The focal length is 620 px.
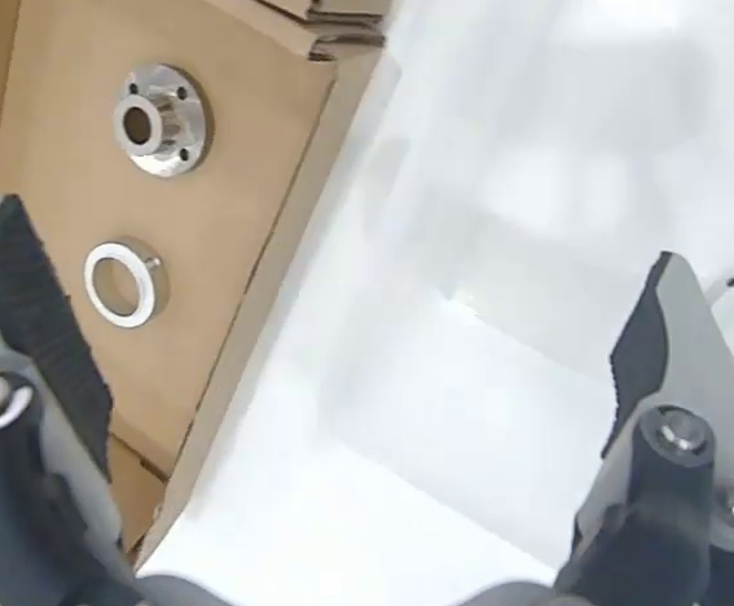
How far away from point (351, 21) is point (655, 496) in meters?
0.190

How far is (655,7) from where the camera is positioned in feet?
0.689

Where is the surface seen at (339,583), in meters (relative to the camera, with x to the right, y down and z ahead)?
(-0.016, 0.163, 0.377)

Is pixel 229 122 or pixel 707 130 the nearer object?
pixel 707 130

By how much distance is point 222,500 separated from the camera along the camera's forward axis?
38.8 cm

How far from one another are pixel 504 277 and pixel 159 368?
0.212 metres

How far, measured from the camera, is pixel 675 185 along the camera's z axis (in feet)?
0.755

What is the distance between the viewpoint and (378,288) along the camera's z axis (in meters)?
0.293

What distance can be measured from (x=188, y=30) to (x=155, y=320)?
0.163 meters

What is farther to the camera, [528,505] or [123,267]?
[123,267]

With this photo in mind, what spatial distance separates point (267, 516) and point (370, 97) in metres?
0.253

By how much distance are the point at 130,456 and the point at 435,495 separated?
200mm

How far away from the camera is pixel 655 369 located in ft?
0.337

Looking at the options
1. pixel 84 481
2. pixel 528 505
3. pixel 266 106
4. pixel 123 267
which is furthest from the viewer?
pixel 123 267

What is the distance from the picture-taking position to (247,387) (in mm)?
345

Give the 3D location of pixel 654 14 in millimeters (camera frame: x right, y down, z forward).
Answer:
(102, -102, 211)

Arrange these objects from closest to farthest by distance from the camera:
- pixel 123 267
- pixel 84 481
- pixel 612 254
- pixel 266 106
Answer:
pixel 84 481, pixel 612 254, pixel 266 106, pixel 123 267

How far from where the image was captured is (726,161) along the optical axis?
22.1cm

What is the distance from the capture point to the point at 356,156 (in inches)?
10.69

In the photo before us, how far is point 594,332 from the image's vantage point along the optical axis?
26.3cm

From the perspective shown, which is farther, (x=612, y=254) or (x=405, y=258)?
(x=405, y=258)

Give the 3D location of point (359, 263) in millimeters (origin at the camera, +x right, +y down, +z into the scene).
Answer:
(-4, -19, 292)

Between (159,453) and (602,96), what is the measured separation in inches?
12.76
